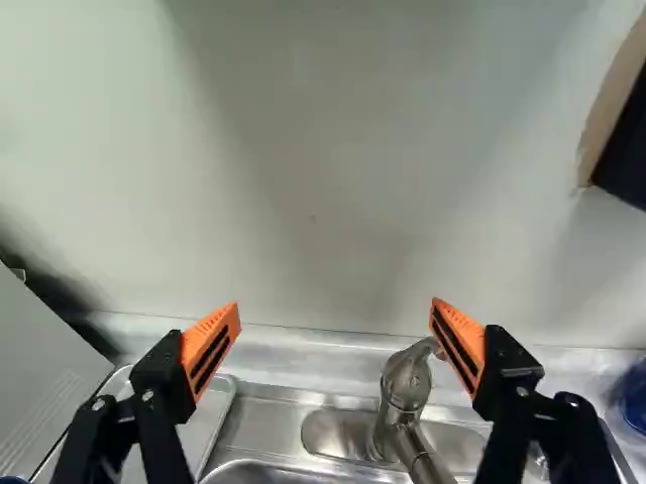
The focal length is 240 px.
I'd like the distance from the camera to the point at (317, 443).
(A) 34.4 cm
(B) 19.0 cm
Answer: (A) 34.4 cm
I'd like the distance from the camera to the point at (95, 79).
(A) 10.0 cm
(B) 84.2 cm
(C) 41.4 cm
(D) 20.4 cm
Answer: (D) 20.4 cm
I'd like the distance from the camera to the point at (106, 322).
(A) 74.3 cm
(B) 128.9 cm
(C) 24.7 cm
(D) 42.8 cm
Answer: (D) 42.8 cm
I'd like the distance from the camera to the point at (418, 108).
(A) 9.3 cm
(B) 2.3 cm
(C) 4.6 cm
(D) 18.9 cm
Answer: (D) 18.9 cm
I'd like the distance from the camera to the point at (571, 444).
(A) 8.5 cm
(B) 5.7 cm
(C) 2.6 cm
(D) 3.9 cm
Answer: (A) 8.5 cm
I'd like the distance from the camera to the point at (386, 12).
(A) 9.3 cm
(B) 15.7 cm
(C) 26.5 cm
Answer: (B) 15.7 cm
